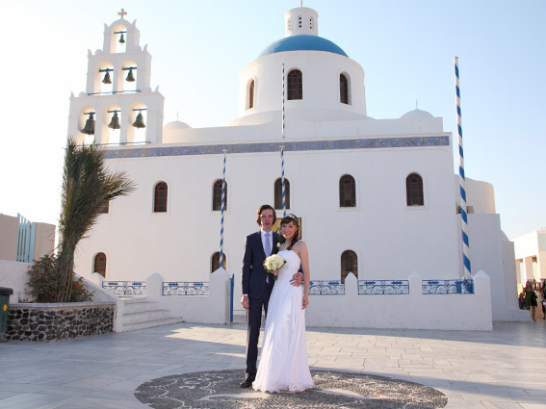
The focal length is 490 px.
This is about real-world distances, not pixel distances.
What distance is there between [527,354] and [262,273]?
4.94 m

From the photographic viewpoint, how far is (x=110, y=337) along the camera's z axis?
9.37m

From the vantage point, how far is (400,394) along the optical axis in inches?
175

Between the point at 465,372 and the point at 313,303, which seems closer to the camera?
the point at 465,372

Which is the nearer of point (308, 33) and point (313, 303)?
point (313, 303)

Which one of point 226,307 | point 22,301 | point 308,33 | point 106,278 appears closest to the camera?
point 22,301

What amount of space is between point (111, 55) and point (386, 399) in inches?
656

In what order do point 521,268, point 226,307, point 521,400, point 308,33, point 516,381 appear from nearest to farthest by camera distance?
point 521,400 < point 516,381 < point 226,307 < point 308,33 < point 521,268

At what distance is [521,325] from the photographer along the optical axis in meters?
13.5

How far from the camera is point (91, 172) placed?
10.0 meters

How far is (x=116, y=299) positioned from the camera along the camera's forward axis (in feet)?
34.2

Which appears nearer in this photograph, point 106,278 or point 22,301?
point 22,301

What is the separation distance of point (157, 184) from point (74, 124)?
3.75 metres

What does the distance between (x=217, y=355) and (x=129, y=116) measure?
1295 cm

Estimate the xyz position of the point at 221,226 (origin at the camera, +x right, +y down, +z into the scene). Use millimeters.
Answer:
(-1547, 672, 14991)

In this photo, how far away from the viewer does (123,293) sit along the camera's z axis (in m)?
14.1

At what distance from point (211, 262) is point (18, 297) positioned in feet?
26.7

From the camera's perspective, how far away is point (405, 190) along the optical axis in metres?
16.2

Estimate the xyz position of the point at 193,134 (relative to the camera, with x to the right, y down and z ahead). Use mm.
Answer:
(-3086, -2714, 19091)

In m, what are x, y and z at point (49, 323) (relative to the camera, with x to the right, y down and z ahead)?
(-3.87, 2.07, 8.56)

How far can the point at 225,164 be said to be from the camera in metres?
17.2

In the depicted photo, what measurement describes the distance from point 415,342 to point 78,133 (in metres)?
14.1

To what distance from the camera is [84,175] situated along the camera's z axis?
32.5 ft
